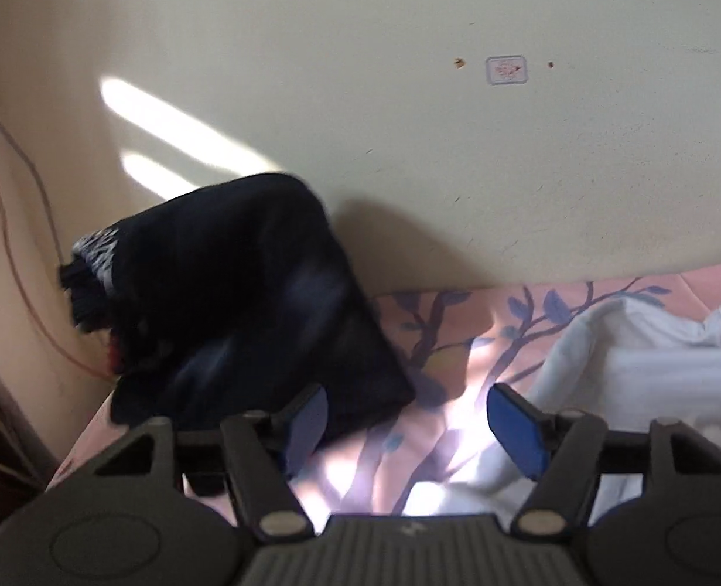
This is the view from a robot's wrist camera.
Point (335,399) — depth (mm)? A rough figure will do.
Answer: 287
Is point (284,509) or point (281,292) the nearer one?
Answer: point (284,509)
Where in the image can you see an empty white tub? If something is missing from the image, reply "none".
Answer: none
